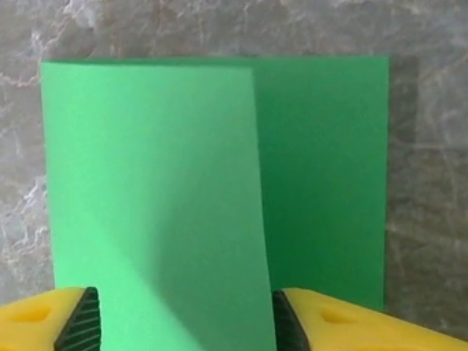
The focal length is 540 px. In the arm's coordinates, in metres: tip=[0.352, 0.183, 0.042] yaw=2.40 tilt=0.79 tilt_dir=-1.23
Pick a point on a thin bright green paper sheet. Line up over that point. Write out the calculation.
Thin bright green paper sheet: at (170, 149)
Going straight down, the gripper lands at: (243, 280)
Offset right in the image ≈ -0.018 m
Offset up in the image ≈ 0.024 m
Image right, in the arm's axes = (cos(yaw), sin(yaw)) = (cos(2.40), sin(2.40)) = (-0.737, 0.675)
Image up, in the arm's axes = (-sin(yaw), cos(yaw)) = (-0.675, -0.737)
Move = offset right × image right + offset up × image up = -0.018 × (-0.737, 0.675) + 0.024 × (-0.675, -0.737) = (-0.003, -0.030) m
New position = tip + move = (0.352, 0.183) + (-0.003, -0.030) = (0.349, 0.153) m
Distance to move = √((-0.003)² + (-0.030)²) = 0.030 m
Lined up to begin with (within 0.02 m)? 0.030 ≥ 0.02, so no
